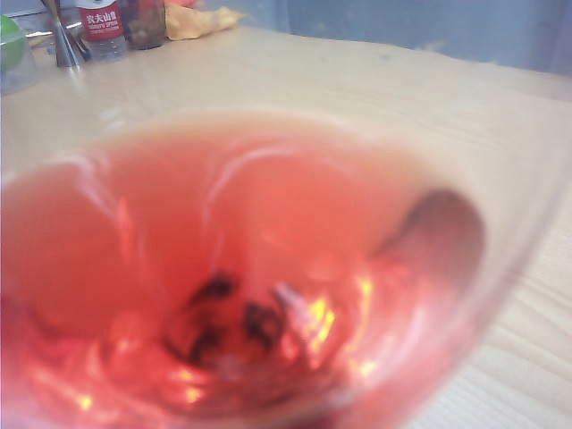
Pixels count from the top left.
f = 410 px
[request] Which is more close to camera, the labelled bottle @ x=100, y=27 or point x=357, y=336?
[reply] Point x=357, y=336 is closest.
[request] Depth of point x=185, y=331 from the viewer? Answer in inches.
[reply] 8.3 in.
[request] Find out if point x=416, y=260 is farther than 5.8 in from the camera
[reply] yes
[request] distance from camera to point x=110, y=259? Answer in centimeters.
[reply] The depth is 26.6 cm.
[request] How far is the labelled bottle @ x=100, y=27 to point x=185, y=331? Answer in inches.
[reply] It's about 25.6 in.
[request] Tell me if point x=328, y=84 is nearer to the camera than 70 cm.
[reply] yes
